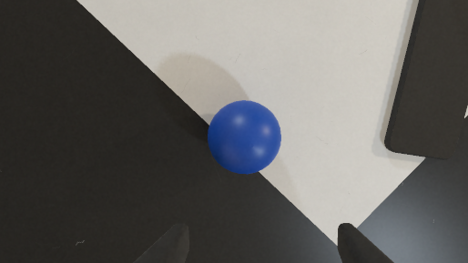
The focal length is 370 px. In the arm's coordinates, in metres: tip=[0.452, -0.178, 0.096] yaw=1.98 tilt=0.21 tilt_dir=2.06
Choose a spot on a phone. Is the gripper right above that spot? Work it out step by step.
Phone: at (439, 71)
Where the gripper would land: (229, 162)
Error right in the image ≈ 0.196 m
Error up in the image ≈ 0.061 m
Image right, in the arm's axes = (cos(yaw), sin(yaw)) = (cos(1.98), sin(1.98)) = (-0.398, 0.917)
Image up, in the arm's axes = (-sin(yaw), cos(yaw)) = (-0.917, -0.398)
Move = error right × image right + error up × image up = 0.196 × (-0.398, 0.917) + 0.061 × (-0.917, -0.398) = (-0.134, 0.155) m
Target = tip + move = (0.452, -0.178) + (-0.134, 0.155) = (0.318, -0.023) m
Length of the move = √((-0.134)² + 0.155²) = 0.205 m
Lined up (within 0.02 m)? 0.205 ≥ 0.02, so no
